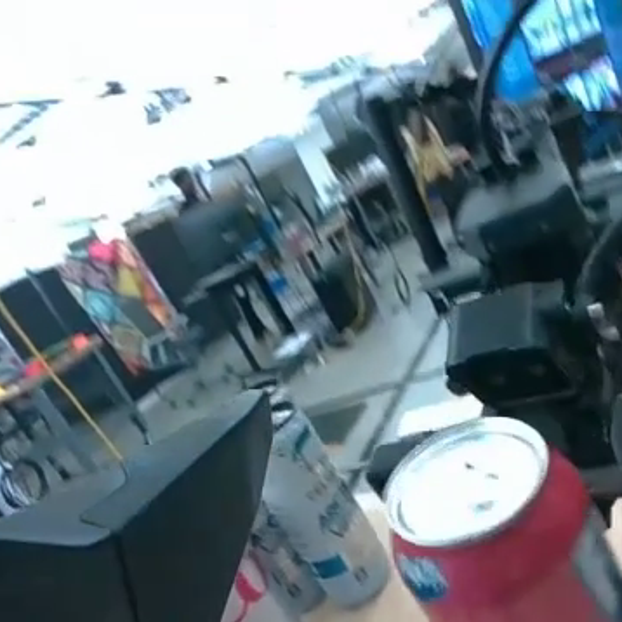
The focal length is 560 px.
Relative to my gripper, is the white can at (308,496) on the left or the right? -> Left, no doubt.
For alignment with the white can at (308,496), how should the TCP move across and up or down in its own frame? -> Move the gripper 2.8 inches to the left and 7.7 inches down.
